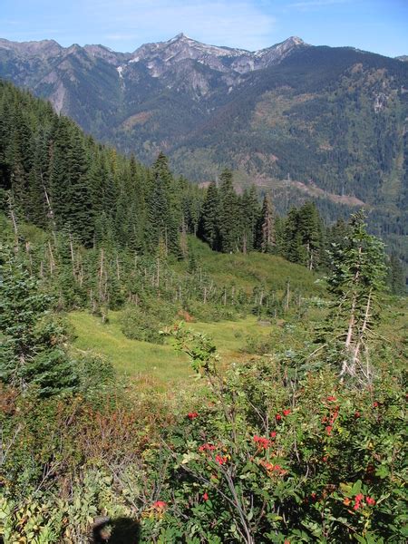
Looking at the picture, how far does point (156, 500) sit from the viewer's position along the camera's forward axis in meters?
7.00

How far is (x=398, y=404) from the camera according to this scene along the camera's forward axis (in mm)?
5789

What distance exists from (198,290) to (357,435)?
183 feet

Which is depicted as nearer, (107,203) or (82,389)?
(82,389)

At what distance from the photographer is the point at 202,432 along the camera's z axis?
668 cm

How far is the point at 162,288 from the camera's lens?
180ft

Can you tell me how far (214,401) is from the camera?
23.6ft

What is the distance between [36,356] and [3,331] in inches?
62.0

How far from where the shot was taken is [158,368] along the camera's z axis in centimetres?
2998

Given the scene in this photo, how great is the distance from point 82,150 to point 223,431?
6882cm

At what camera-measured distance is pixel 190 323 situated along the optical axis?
162 feet

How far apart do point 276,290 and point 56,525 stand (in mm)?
65880

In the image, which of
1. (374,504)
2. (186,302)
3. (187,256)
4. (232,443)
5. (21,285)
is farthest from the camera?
(187,256)

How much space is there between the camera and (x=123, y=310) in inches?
1766

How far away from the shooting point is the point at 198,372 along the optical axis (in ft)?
15.5

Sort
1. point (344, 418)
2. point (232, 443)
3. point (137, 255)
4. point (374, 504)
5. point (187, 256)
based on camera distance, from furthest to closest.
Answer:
1. point (187, 256)
2. point (137, 255)
3. point (344, 418)
4. point (232, 443)
5. point (374, 504)

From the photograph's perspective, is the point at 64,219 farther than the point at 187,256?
No

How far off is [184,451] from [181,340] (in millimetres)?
3579

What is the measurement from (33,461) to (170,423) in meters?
4.18

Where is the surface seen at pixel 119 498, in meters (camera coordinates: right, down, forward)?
(-1.91, 5.10, 9.10)

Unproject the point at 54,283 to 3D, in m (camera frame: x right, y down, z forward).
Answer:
(-14.50, 1.10, 39.28)

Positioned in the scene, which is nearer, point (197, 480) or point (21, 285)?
point (197, 480)

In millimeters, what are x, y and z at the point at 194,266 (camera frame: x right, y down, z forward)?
(-1710, -1058, 72562)
